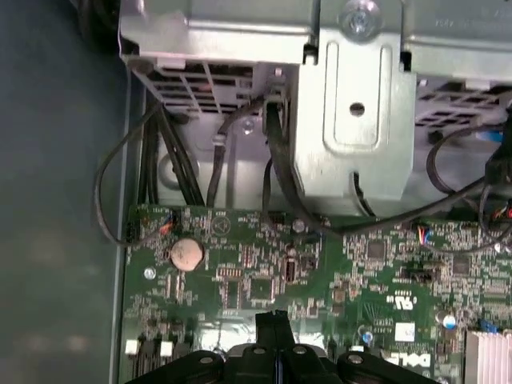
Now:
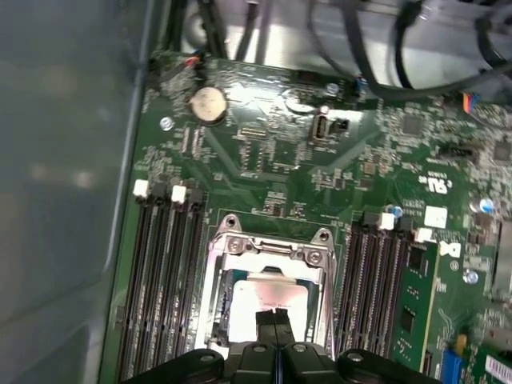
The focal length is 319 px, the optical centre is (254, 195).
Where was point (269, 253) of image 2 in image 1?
out of view
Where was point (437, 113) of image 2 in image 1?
[398, 236]
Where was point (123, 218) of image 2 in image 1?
[119, 364]
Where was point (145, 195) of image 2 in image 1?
[136, 351]
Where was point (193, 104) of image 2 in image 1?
[172, 257]
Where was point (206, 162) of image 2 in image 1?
[189, 305]
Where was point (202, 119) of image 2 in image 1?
[182, 270]
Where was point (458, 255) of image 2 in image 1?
[428, 365]
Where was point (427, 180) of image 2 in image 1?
[394, 299]
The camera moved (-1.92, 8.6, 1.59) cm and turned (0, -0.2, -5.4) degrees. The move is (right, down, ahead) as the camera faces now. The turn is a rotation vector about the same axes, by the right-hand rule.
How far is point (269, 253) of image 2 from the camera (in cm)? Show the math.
In image 1: out of view, so can't triangulate
Estimated depth ~ 18.3 cm
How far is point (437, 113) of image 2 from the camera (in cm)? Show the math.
In image 1: (398, 236)
Lens distortion: small
Without the rotation = (398, 236) rotated by (0, 0.2, 5.4) degrees = (395, 250)
Parallax in y = 250 - 113 = 137 px
Pixels from centre = 250 - 195 = 55 px
Depth = (focal length * move down - pixels from centre * move ahead) / parallax = (319 * 8.6 - 55 * 1.59) / 137 = (2743.4 - 87.45) / 137 = 2655.95 / 137 = 19.4 cm
